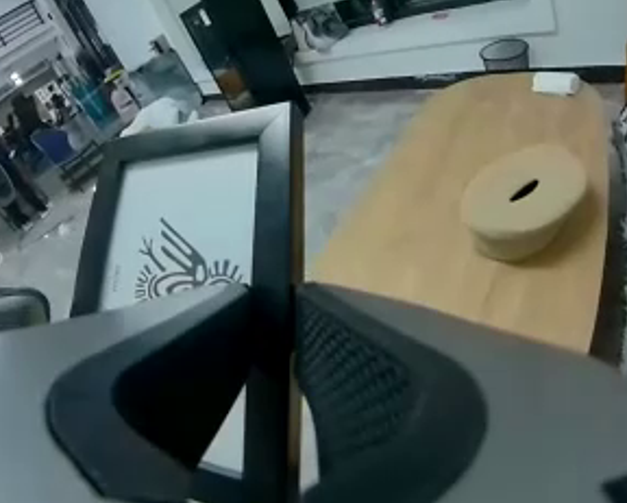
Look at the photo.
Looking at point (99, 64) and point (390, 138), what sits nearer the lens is point (390, 138).
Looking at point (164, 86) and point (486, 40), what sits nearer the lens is point (486, 40).
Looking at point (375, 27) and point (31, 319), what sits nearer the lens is point (31, 319).
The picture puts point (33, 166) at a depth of 3.51 meters.
